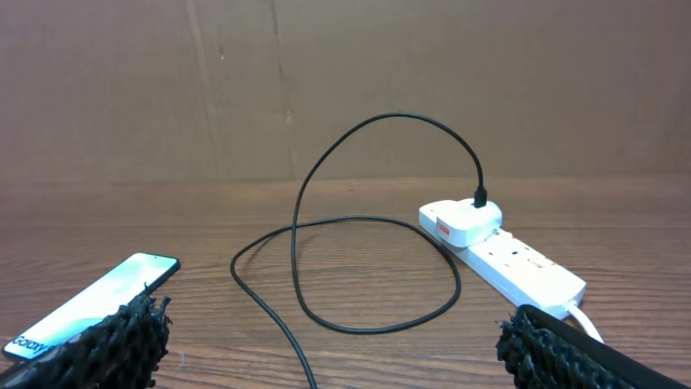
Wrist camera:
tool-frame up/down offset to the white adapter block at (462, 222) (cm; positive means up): -11.5
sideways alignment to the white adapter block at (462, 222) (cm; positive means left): -12.9
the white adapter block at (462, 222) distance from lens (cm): 38.0
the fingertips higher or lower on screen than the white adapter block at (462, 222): lower
